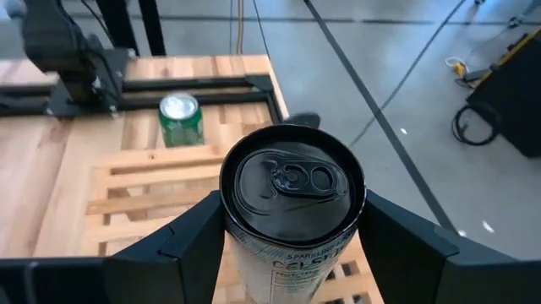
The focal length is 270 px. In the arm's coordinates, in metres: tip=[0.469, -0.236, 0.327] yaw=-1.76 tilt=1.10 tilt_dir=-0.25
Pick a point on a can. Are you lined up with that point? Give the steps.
Can: at (293, 187)
Going straight down, the gripper lands at: (294, 199)
Offset right in the image: about -0.003 m
Offset up in the image: about -0.004 m
Image right, in the arm's axes = (cos(yaw), sin(yaw)) = (cos(-1.76), sin(-1.76)) = (-0.188, -0.982)
Image up, in the arm's axes = (-sin(yaw), cos(yaw)) = (0.982, -0.188)
Move = offset right * image right + offset up * image up = -0.003 * (-0.188, -0.982) + (-0.004) * (0.982, -0.188) = (-0.003, 0.004) m
Goal = tip + move = (0.469, -0.236) + (-0.003, 0.004) = (0.466, -0.232) m
Length of the move = sqrt((-0.003)^2 + 0.004^2) = 0.005 m
Lined up (within 0.02 m)? 0.005 < 0.02, so yes
